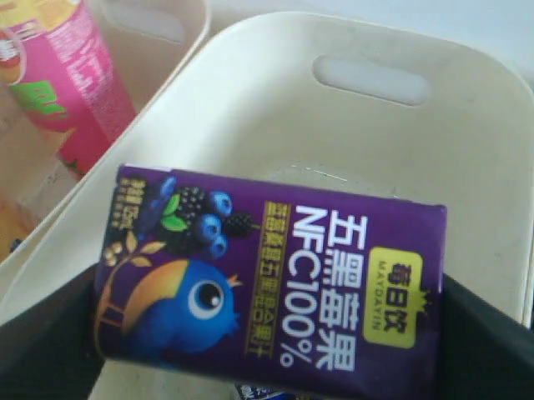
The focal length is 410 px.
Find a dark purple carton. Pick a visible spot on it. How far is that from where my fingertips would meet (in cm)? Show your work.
Where the fingertips would meet: pixel (263, 291), depth ≈ 12.0 cm
Dark purple carton: pixel (295, 289), depth ≈ 8.5 cm
Forward = object depth - fingertip depth = 8.5 - 12.0 = -3.5 cm
Right of the fingertips ≈ 0.7 cm
Down from the fingertips ≈ -1.0 cm
Distance = sqrt(forward^2 + right^2 + down^2) = sqrt((-3.5)^2 + 0.7^2 + (-1.0)^2) = 3.7 cm
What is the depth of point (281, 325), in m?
0.084
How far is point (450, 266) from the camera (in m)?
0.237
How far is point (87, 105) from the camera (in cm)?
26.0
